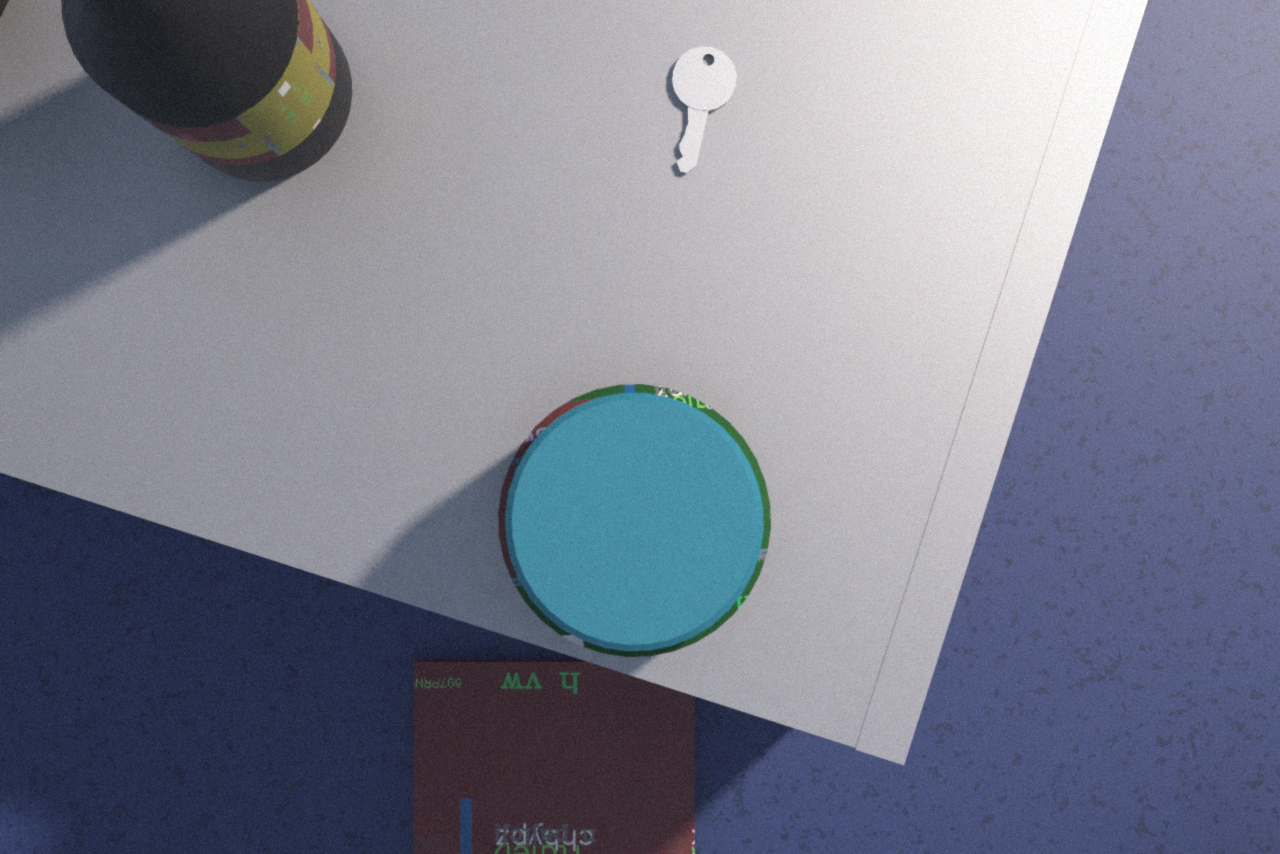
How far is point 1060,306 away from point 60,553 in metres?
0.456

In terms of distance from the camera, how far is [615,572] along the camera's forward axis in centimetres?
63.5

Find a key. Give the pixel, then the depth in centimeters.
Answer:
[700,95], 72.9 centimeters

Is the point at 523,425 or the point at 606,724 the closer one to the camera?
the point at 523,425

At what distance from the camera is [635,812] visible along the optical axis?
0.970 meters

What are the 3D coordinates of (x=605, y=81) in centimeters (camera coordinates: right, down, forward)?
(-1.1, -11.4, 73.3)

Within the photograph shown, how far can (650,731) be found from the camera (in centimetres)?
97.0

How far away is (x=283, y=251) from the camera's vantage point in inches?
28.80

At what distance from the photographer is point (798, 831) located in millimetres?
983

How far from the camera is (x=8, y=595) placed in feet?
3.231

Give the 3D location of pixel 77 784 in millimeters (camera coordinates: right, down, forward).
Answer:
(-248, 158, 983)

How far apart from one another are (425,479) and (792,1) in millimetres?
198

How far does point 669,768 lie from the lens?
0.970m

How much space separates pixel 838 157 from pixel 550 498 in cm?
17.2

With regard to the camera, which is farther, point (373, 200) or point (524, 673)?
point (524, 673)

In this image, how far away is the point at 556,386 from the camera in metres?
0.731

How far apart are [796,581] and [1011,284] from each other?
0.120m
